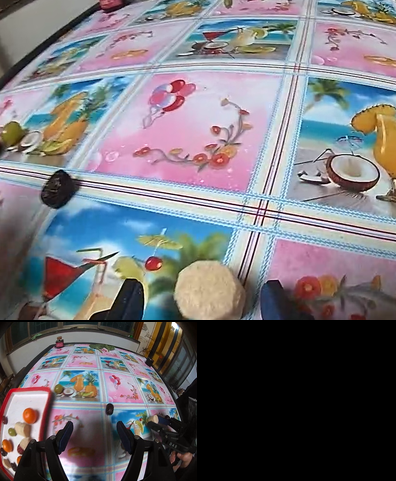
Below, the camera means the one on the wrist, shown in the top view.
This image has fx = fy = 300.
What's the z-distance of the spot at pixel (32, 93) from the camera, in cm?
about 36.4 cm
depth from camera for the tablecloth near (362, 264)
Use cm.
about 12.1 cm
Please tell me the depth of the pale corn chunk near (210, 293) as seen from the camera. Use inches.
about 4.1 in
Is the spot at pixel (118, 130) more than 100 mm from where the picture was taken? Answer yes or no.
yes
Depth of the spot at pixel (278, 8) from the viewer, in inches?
about 14.7 in
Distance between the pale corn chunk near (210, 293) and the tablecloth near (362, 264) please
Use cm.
about 7.7 cm
